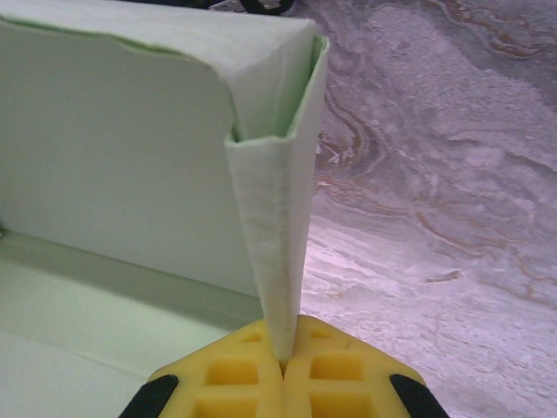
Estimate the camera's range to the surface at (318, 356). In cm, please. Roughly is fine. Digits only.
7

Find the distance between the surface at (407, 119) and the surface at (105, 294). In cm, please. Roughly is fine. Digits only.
24

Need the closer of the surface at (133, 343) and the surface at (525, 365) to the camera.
surface at (133, 343)

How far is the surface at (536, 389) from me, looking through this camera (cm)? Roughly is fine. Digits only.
22

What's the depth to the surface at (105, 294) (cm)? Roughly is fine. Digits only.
14

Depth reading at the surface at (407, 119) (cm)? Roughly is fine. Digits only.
27

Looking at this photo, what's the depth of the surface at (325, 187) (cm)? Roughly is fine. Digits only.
28

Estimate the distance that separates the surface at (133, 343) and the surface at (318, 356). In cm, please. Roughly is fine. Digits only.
9

